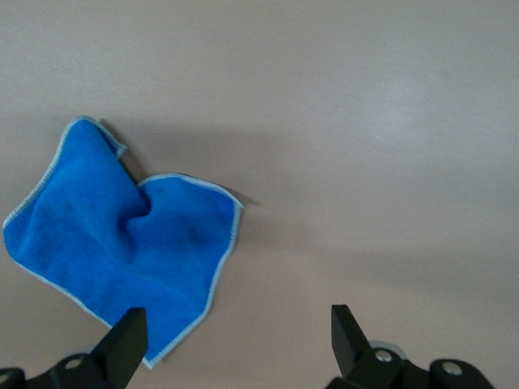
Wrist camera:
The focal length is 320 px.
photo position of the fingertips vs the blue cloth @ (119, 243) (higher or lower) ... lower
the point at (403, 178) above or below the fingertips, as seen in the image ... above
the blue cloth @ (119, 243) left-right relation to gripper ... left
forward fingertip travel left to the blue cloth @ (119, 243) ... 0.12m
